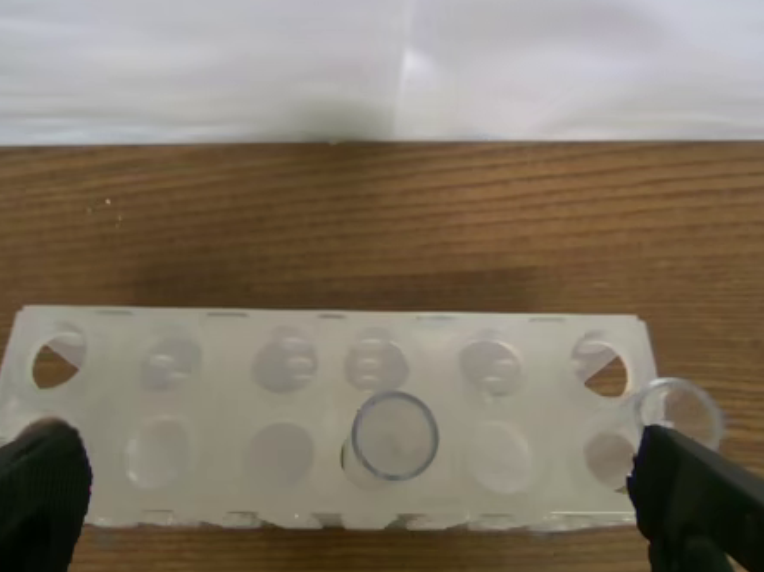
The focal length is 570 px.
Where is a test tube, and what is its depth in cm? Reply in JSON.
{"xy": [388, 453], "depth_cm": 14.6}
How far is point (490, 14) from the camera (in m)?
0.237
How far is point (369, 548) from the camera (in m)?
0.218
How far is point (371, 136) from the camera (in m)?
0.302
